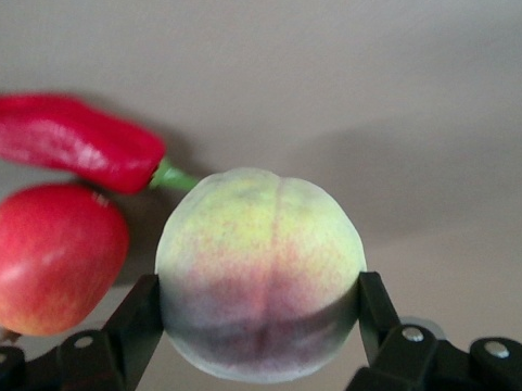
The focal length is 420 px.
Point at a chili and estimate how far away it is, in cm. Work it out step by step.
Pixel: (48, 138)
Edges: (58, 169), (78, 100)
Span in the image = √((78 - 58)² + (169 - 100)²) = 72 px
Actual span ≈ 3.8 cm
Depth = focal length · actual span / span in the image = 420 · 3.8 / 72 = 22.2 cm
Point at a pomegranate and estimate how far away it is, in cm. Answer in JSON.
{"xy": [41, 256], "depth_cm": 19.0}
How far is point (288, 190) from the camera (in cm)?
14.7
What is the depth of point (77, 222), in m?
0.20
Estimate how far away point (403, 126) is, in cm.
25.6
